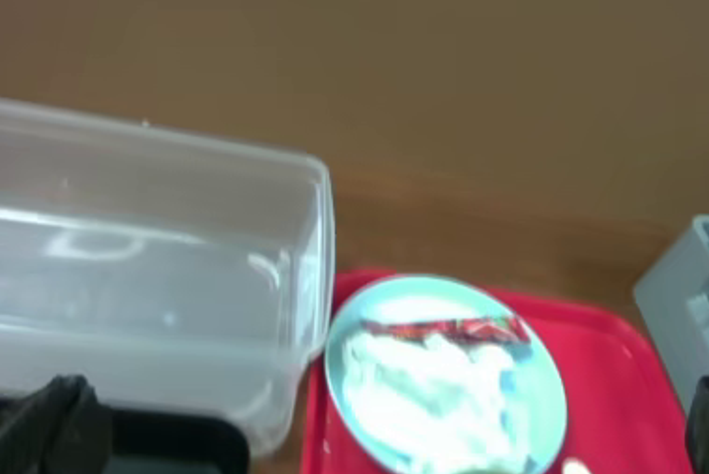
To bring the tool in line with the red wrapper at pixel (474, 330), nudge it right.
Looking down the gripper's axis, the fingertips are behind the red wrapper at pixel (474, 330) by 32 cm.
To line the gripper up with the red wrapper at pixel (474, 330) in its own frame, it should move 6 cm right and 24 cm down.
